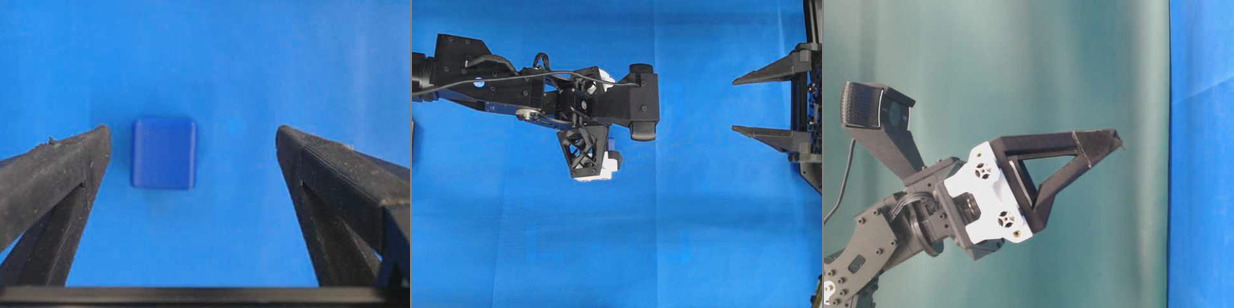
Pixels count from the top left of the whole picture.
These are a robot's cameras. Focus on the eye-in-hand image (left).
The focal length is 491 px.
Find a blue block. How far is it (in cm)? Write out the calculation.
Position in the image: (163, 153)
Endpoints: (162, 188), (165, 117)
Span in the image = √((165 − 162)² + (188 − 117)²) = 71 px
Real span ≈ 4.2 cm
Distance from the camera = focal length × real span ÷ span in the image = 491 × 4.2 ÷ 71 = 29.0 cm
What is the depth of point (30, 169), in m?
0.115
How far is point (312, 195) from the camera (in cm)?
13.8
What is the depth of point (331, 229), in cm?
13.2
